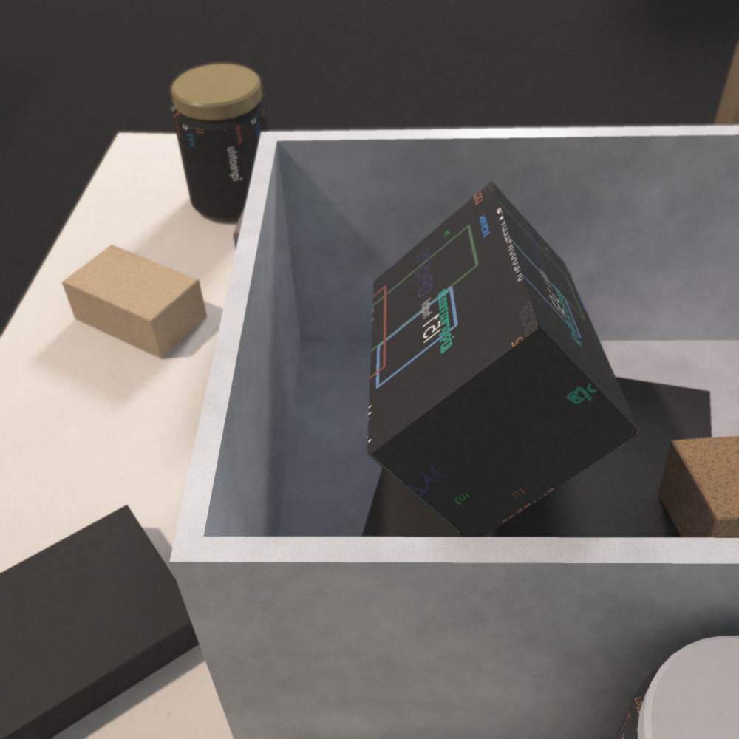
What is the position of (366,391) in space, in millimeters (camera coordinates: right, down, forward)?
(-2, 15, 589)

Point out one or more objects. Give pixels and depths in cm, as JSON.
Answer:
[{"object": "jar", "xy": [219, 135], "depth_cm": 67.4}]

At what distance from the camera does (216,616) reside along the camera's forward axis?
1.089ft

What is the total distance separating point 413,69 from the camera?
256.4 centimetres

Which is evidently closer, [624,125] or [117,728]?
[117,728]

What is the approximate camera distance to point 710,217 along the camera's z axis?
0.54 metres

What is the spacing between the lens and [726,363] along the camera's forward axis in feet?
1.96

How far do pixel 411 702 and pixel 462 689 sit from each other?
0.087 ft

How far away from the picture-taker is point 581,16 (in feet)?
9.18

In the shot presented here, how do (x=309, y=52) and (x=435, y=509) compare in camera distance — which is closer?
(x=435, y=509)

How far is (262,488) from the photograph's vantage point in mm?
448

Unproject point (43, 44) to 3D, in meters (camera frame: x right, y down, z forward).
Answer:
(-1.065, -1.060, 2.756)

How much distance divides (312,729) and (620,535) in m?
0.18

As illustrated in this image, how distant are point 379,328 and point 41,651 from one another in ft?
0.79

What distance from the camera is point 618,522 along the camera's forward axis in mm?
421

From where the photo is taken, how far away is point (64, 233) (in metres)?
0.73

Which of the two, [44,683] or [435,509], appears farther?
[44,683]

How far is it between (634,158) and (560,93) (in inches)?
81.77
